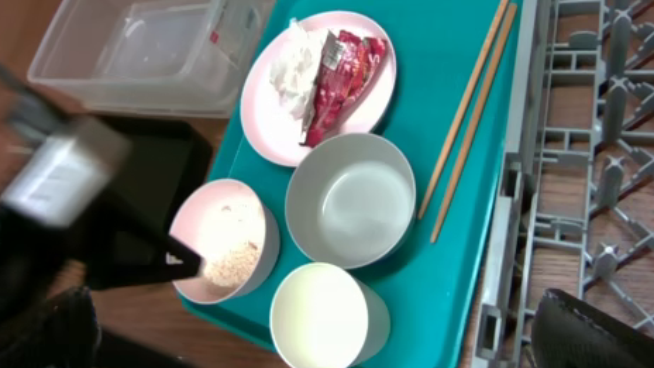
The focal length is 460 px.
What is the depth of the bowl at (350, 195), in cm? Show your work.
True span ≈ 11.5 cm
Edges: (286, 201), (415, 201)
Span in the image = 415 - 286 = 129 px
Distance from the camera = focal length · true span / span in the image = 460 · 11.5 / 129 = 41.0 cm
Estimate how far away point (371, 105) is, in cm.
45.9
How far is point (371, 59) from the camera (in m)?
0.467
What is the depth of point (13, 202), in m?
0.209
